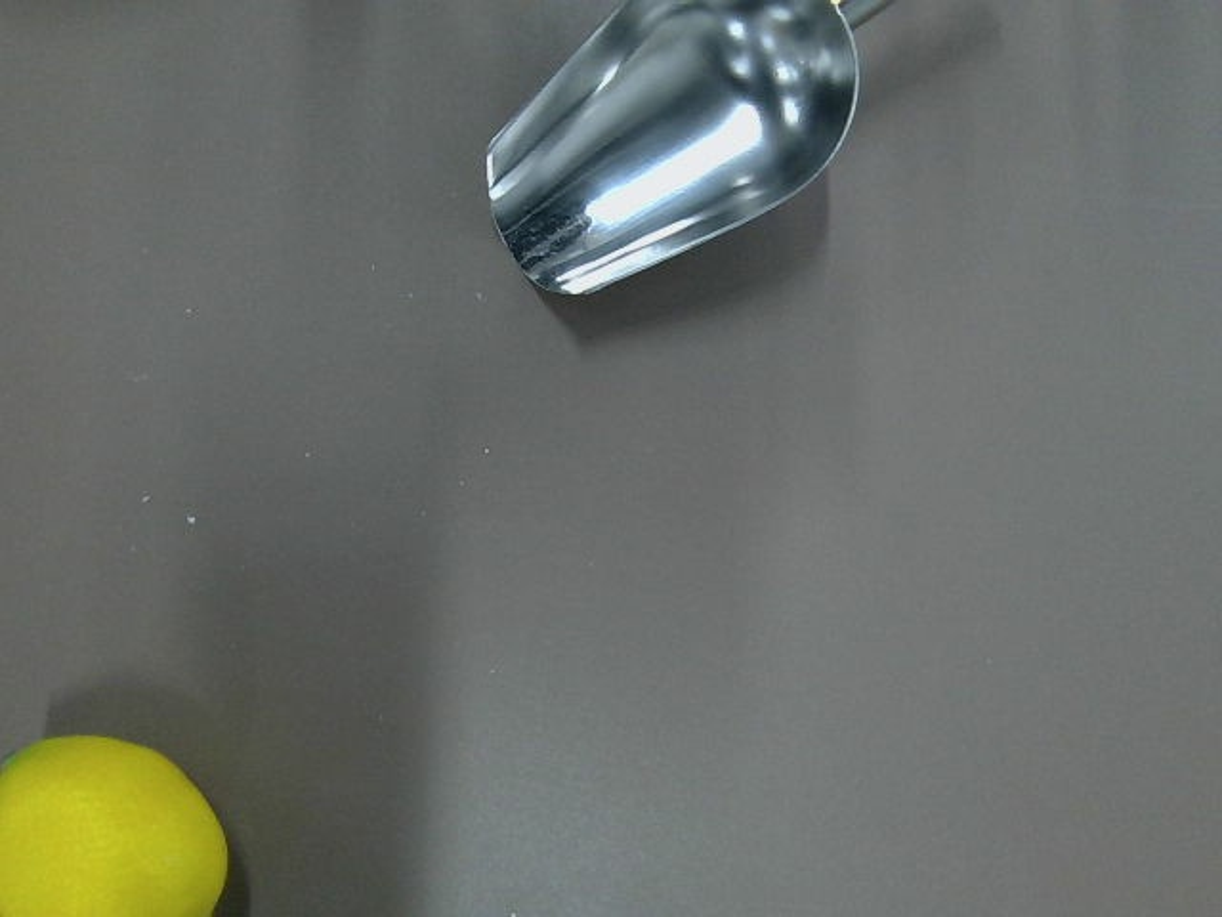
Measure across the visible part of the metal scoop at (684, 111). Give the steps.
Actual span ≈ 14.7 cm
Edges: (490, 202), (850, 34)
Span in the image = sqrt((850 - 490)^2 + (202 - 34)^2) = 397 px
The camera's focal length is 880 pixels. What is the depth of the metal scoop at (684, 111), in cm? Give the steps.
Distance from the camera = focal length * actual span / span in the image = 880 * 14.7 / 397 = 32.6 cm
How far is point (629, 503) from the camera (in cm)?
35.5
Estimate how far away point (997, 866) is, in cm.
35.1
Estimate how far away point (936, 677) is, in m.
0.355
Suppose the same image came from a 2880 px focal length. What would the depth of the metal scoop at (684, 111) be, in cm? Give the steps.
Distance from the camera = focal length * actual span / span in the image = 2880 * 14.7 / 397 = 106.6 cm
